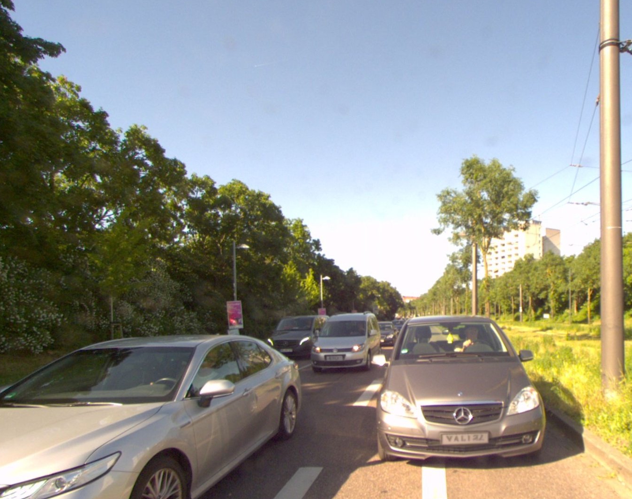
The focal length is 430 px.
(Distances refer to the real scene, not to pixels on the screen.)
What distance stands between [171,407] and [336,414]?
4.00m

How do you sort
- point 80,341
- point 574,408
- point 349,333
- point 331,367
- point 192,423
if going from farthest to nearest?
1. point 80,341
2. point 349,333
3. point 331,367
4. point 574,408
5. point 192,423

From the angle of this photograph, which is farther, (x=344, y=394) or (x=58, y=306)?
(x=58, y=306)

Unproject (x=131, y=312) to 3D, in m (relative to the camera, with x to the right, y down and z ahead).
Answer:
(-8.72, 3.30, 23.53)

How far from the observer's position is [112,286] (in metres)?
21.0

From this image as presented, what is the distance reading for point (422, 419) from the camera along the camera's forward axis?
383cm

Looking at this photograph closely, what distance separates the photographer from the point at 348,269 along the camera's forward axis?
63.7m

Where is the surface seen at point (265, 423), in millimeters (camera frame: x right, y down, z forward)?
(-549, 1984, 4872)

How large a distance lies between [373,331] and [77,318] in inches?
547

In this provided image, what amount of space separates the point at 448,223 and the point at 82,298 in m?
17.2

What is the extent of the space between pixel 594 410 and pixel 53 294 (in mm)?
20258

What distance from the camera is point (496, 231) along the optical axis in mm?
16973

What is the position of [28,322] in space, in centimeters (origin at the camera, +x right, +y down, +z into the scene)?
(-994, 281, 1783)

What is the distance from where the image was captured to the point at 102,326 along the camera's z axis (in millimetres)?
20845

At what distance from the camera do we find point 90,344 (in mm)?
20601

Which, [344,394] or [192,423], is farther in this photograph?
[344,394]

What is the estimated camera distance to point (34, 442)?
317 cm

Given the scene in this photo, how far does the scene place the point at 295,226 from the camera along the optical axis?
188 feet

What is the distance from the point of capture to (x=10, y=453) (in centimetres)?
297

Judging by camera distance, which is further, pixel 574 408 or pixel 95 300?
pixel 95 300

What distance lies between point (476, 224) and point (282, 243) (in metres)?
15.0

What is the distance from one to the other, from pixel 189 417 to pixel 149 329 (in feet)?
65.0

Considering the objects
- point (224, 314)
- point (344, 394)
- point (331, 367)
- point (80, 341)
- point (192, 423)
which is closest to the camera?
point (192, 423)
